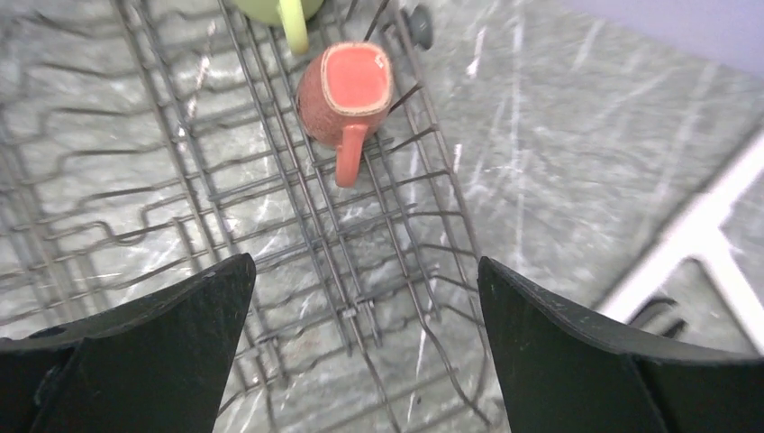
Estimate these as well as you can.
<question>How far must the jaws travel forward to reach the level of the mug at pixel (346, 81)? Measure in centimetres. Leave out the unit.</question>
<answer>12.7</answer>
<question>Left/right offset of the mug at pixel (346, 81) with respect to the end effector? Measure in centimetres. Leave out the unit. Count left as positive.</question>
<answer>+1.6</answer>
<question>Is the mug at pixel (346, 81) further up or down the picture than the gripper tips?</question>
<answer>up</answer>
